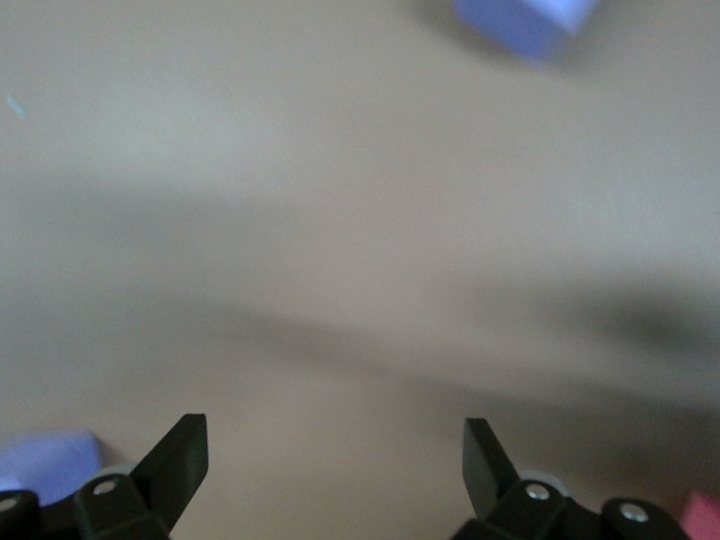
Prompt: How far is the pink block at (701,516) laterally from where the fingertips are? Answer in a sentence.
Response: In the left-right direction, the pink block at (701,516) is displaced from the claw by 22.6 cm right.

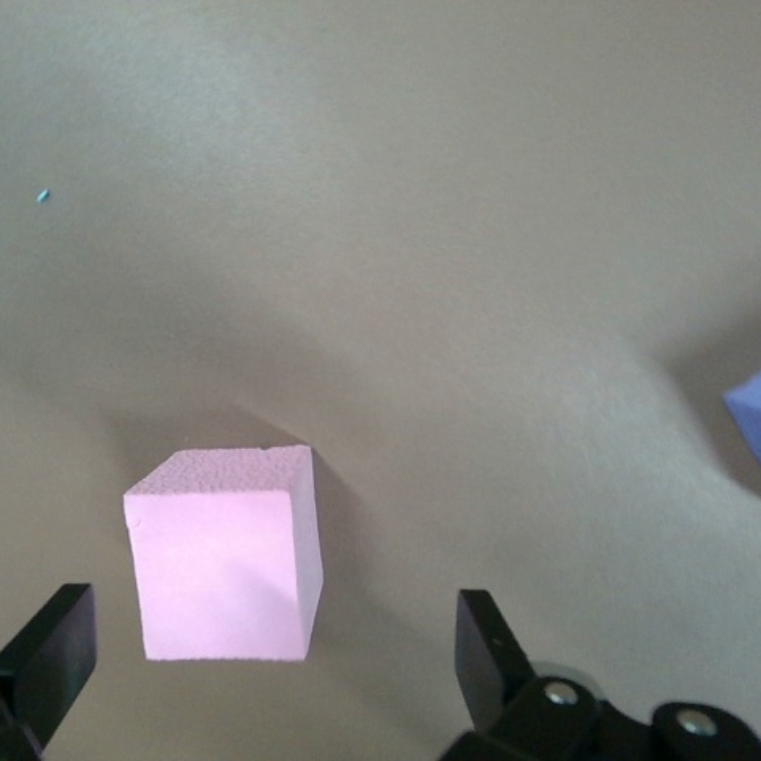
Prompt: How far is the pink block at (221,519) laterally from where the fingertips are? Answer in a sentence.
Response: In the left-right direction, the pink block at (221,519) is displaced from the claw by 2.2 cm left.

